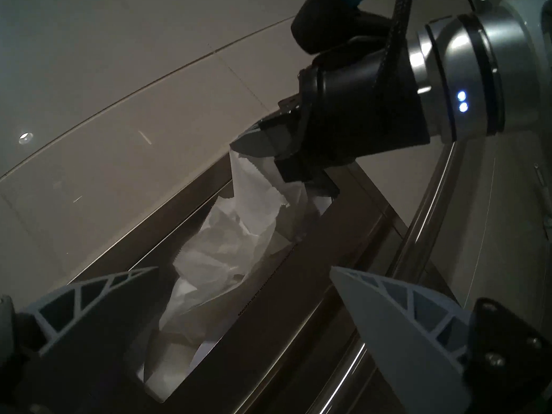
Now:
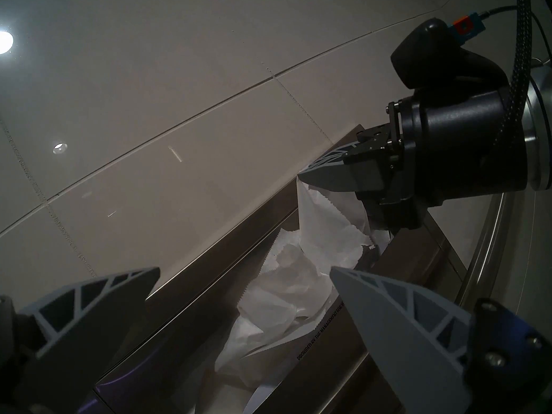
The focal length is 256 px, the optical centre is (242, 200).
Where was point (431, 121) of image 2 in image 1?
[327, 83]
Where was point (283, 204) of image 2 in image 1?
[222, 174]
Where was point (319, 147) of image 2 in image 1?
[259, 120]
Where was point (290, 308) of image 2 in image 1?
[223, 267]
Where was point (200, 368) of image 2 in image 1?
[146, 328]
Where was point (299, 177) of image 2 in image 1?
[231, 147]
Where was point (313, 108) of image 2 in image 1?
[254, 82]
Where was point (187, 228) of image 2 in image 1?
[127, 200]
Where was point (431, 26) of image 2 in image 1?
out of view
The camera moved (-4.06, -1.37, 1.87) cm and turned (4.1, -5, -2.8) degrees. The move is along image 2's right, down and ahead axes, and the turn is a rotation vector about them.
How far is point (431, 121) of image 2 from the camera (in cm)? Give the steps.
In image 1: (327, 83)
Lens distortion: too large to triangulate
Estimated depth ≈ 13.6 cm
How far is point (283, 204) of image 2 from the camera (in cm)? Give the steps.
In image 1: (222, 174)
Lens distortion: small
With the camera's turn undone = (222, 174) rotated by (-4.1, 5, 2.8) degrees = (245, 192)
Parallax in x = 245 − 283 = -38 px
Pixels from centre = 245 − 242 = 3 px
Depth = (focal length × move right − pixels from centre × move ahead) / parallax = (256 × (-4.06) − 3 × 1.87) / (-38) = (-1039.36 − 5.61) / (-38) = -1044.97 / (-38) = 27.5 cm
